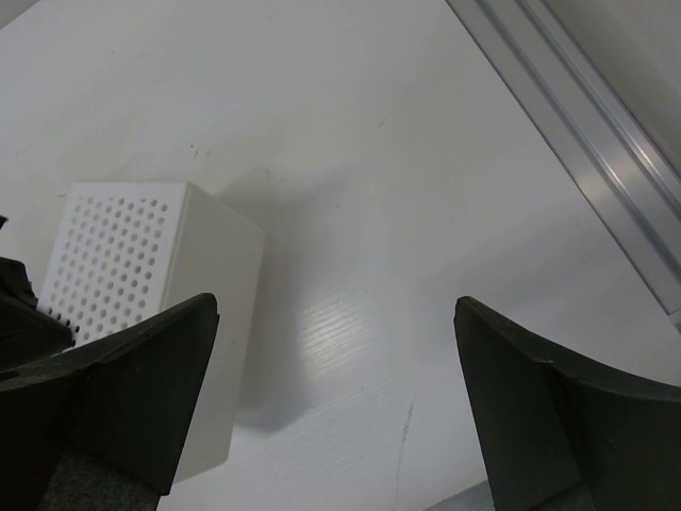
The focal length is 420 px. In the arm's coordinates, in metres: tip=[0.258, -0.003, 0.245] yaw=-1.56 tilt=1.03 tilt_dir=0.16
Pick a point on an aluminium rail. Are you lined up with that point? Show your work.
Aluminium rail: pixel (575, 117)
Where the gripper would land if lowered straight down: (406, 308)
Offset right in the image ≈ 0.150 m
Offset up in the image ≈ 0.164 m
Image right, in the arm's axes = (cos(yaw), sin(yaw)) = (cos(-1.56), sin(-1.56)) = (0.011, -1.000)
Image up, in the arm's axes = (-sin(yaw), cos(yaw)) = (1.000, 0.011)
Move = offset right × image right + offset up × image up = 0.150 × (0.011, -1.000) + 0.164 × (1.000, 0.011) = (0.166, -0.148) m
New position = tip + move = (0.258, -0.003) + (0.166, -0.148) = (0.424, -0.151) m
Distance to move = √(0.166² + (-0.148)²) = 0.222 m
Lined up (within 0.02 m)? 0.222 ≥ 0.02, so no
